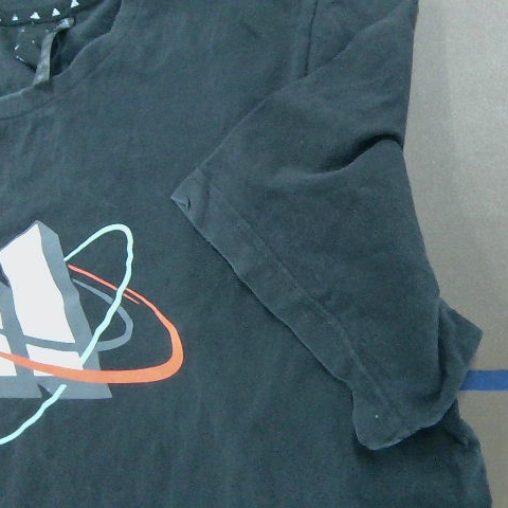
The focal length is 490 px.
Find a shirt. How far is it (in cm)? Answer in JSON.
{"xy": [217, 325], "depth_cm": 27.6}
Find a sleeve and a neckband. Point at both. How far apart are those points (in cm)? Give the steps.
Sleeve: pixel (300, 198), depth ≈ 25.4 cm
Neckband: pixel (13, 105), depth ≈ 33.8 cm
Offset in the image plane ≈ 21.5 cm
Depth offset = 33.8 - 25.4 = 8.4 cm
Distance = √(offset in the image plane² + depth offset²) = √(21.5² + 8.4²) = 23.1 cm
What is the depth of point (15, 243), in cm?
32.8
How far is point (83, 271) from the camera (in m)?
0.309
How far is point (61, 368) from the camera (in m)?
0.303
